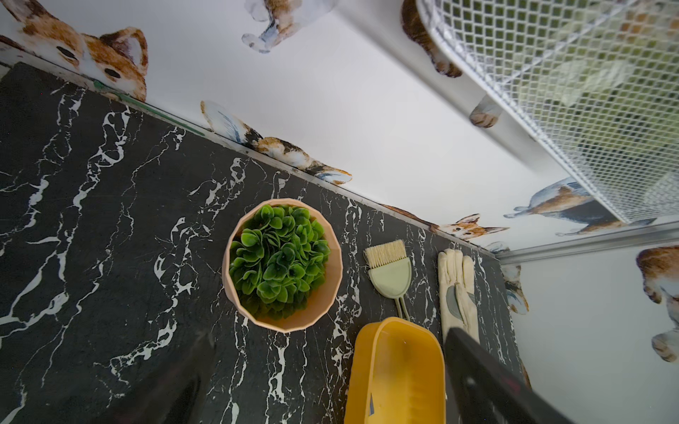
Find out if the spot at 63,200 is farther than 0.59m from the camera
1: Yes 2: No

2

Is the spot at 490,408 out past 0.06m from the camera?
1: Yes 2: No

1

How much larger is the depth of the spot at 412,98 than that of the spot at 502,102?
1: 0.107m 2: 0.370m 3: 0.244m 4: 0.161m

4

